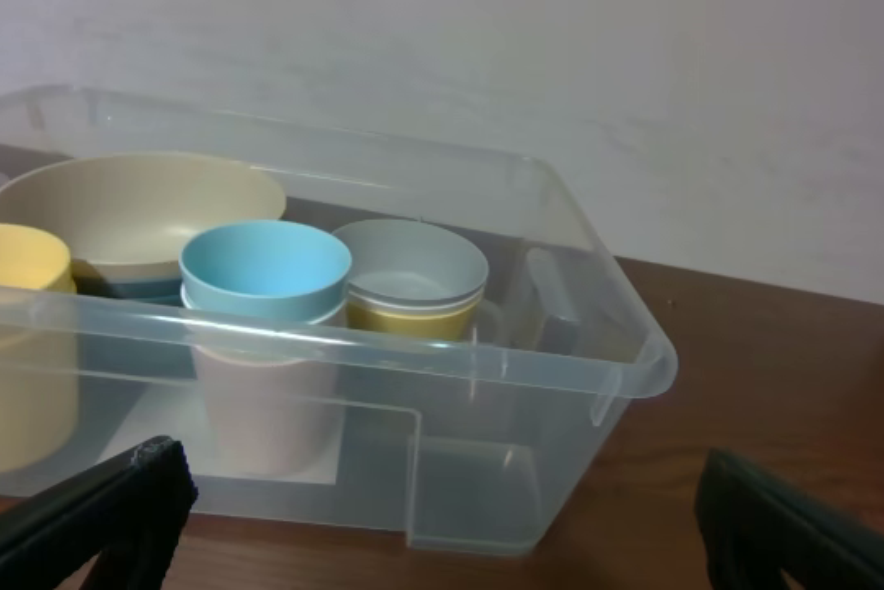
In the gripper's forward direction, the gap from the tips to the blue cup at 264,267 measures 17.5 centimeters.
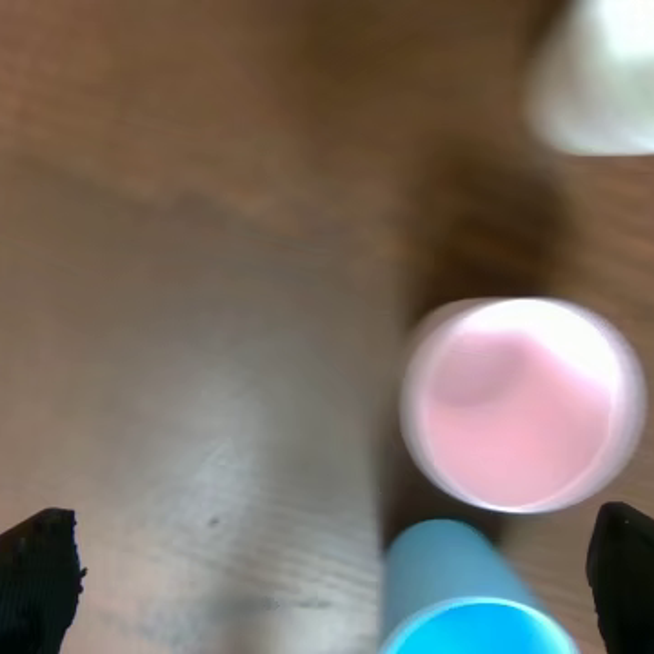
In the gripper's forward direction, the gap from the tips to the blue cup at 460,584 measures 9.1 centimeters.
